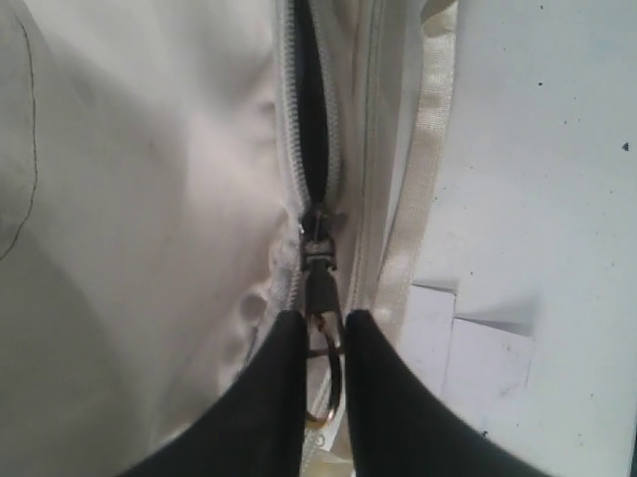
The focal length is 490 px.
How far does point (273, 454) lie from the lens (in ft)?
0.21

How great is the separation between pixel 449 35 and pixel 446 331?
0.17m

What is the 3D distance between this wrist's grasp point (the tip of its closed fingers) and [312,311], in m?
0.01

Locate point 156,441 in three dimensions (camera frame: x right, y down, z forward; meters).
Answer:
(-0.089, 0.126, 0.277)

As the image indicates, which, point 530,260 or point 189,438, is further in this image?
point 530,260

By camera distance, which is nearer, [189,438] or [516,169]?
[189,438]

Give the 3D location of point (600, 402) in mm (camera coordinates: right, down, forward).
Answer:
(155, 102, 269)

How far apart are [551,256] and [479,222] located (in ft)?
0.14

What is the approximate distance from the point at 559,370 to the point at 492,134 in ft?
0.45

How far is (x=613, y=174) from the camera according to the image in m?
0.28

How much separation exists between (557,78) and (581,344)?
0.15 m

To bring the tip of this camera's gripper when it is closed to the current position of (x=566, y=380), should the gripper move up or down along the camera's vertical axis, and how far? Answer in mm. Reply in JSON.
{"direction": "down", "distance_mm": 59}

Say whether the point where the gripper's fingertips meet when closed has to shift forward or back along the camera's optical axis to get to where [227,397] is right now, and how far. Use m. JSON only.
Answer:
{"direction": "back", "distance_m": 0.040}

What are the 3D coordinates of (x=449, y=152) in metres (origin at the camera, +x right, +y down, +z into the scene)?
(0.080, -0.038, 0.294)

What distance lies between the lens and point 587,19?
0.28 metres

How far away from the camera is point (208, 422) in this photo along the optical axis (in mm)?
72

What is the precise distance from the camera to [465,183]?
0.956ft

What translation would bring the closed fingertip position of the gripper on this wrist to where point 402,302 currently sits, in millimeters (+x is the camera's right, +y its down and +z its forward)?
(49, 19, 168)

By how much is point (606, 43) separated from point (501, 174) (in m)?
0.09

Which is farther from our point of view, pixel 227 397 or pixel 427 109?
pixel 427 109

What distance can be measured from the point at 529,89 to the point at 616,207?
8.2cm

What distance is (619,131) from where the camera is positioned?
278 mm

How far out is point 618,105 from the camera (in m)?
0.28

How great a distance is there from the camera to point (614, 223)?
0.902ft

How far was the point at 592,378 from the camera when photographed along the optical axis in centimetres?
27.1
